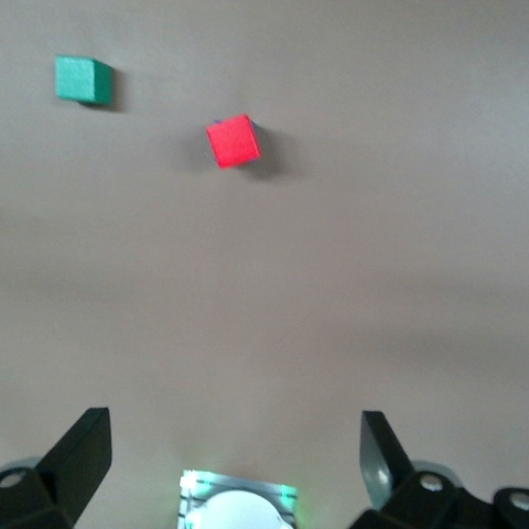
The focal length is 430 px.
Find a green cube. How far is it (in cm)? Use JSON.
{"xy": [83, 77], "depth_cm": 51.6}
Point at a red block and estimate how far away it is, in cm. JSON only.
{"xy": [233, 137], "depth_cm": 49.2}
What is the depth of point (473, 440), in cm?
67.3
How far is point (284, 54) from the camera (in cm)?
54.2
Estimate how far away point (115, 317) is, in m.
0.65
